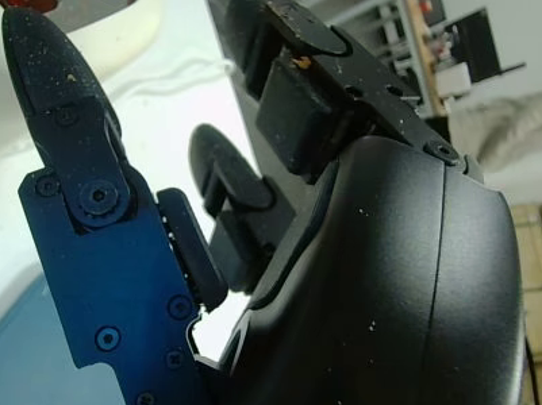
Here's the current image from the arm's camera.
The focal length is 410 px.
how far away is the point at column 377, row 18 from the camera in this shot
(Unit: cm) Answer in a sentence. The point at column 377, row 18 lies at roughly 307.9 cm from the camera.
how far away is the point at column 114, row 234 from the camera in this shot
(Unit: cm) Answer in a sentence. The point at column 114, row 234 lies at roughly 7.3 cm from the camera.
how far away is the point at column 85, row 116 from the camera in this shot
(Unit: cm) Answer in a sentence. The point at column 85, row 116 lies at roughly 7.8 cm from the camera.
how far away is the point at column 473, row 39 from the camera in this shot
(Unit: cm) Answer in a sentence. The point at column 473, row 39 lies at roughly 282.4 cm from the camera.
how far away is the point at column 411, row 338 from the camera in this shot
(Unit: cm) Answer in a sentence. The point at column 411, row 338 lies at roughly 6.2 cm from the camera.
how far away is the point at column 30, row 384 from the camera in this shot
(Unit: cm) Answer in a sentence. The point at column 30, row 384 lies at roughly 24.2 cm from the camera.
